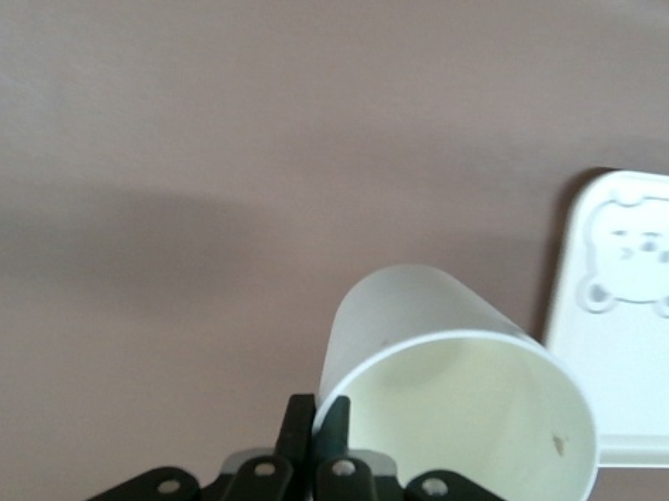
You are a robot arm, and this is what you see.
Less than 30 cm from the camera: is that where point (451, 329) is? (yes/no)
Yes
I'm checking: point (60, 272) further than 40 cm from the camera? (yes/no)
No
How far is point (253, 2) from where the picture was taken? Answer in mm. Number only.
316
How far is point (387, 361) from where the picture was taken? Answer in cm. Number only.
23.0
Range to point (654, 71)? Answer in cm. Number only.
35.4
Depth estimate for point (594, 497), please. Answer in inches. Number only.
16.8
